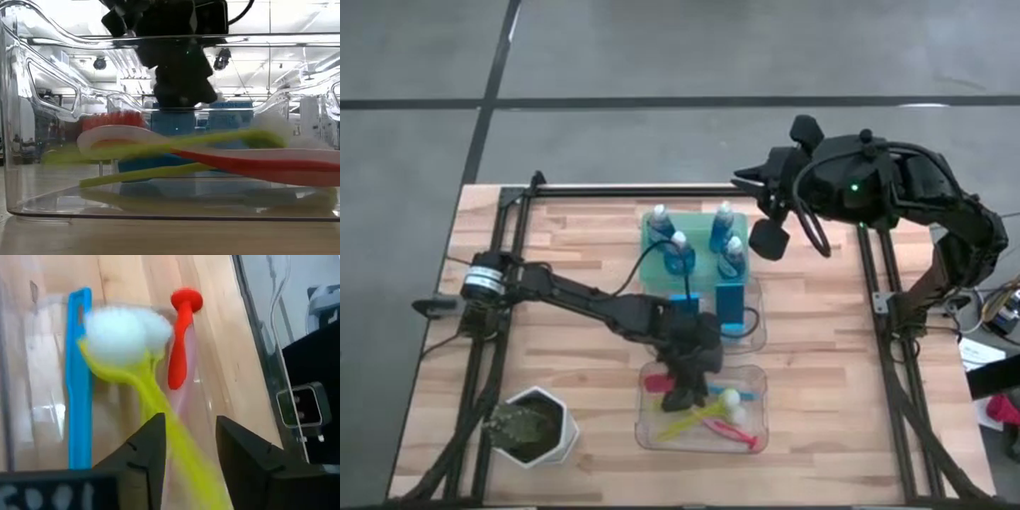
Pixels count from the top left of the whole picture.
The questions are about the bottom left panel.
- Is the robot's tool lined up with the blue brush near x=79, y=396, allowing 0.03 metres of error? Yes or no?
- No.
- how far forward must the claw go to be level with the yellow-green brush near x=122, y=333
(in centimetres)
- 4.7 centimetres.
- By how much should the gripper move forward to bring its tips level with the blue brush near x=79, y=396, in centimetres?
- 4.3 centimetres.
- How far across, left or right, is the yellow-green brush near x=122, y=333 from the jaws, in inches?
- 1.7 inches left.
